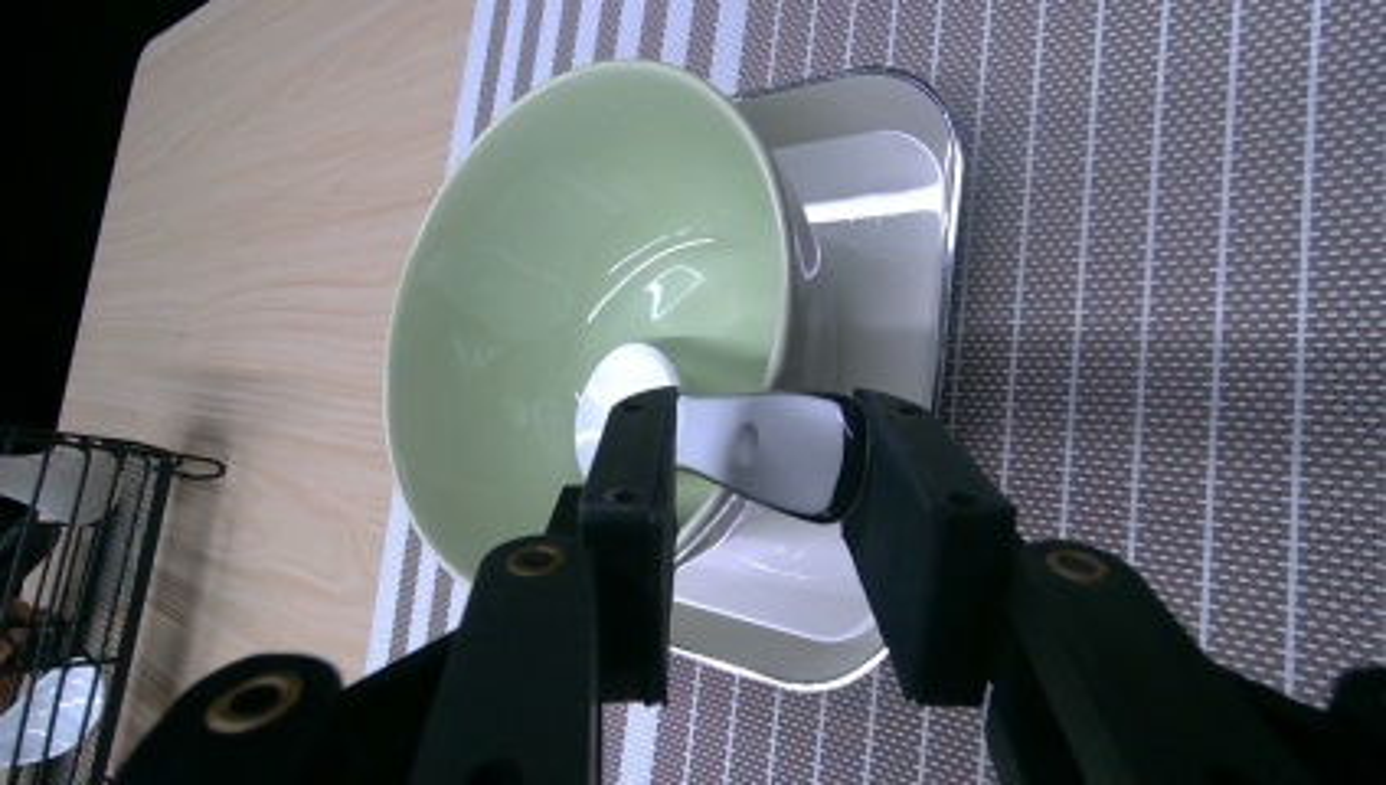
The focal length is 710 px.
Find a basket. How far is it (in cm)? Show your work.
Location: (83, 482)
Edges: (112, 439), (112, 740)
Apparent span = 740 - 439 = 301 px
Physical span ≈ 15.3 cm
Distance from the camera = focal length · physical span / apparent span = 710 · 15.3 / 301 = 36.1 cm
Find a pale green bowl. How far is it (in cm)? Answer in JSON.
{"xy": [609, 233], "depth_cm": 20.2}
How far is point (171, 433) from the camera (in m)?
0.45
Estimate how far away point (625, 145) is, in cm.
17.7
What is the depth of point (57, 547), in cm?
43.9
